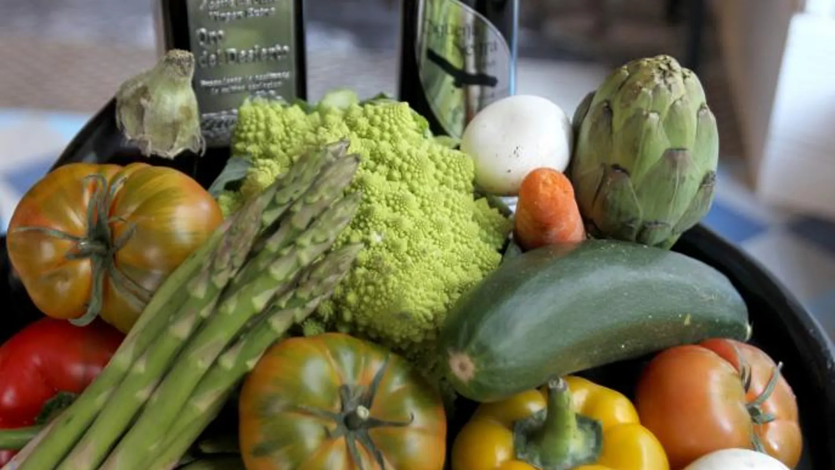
**i need the depth for the orange tomato seen at (x=105, y=238)
Answer in cm. Leave out the unit.**
75.3

**The point at (x=227, y=191) is how far from the camera? Answer in cm. Leave out the unit.**
84.3

**What is the distance between the camera and the carrot seen at (x=547, y=210)? Answer in cm. Leave out the unit.**
79.0

**How far away from the viewer does the artichoke sit? Answer in cm. Leave out the unit.**
79.7

**Depth of the zucchini from the viewer? Answer in cm. Leave out the unit.**
75.9

**Where along the depth axis is the point at (x=533, y=132), counting from the camera? Answer in cm. Leave out the unit.**
83.9

**What's the z-distance of the romanesco floret from the camera? Answer in cm. Leave out the unit.**
79.2

